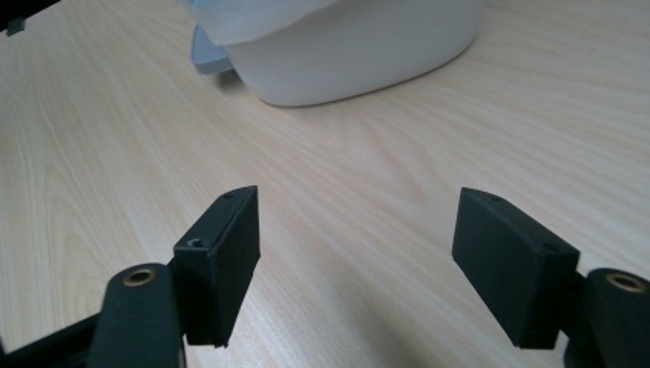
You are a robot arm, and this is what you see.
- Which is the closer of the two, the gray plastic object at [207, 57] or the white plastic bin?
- the white plastic bin
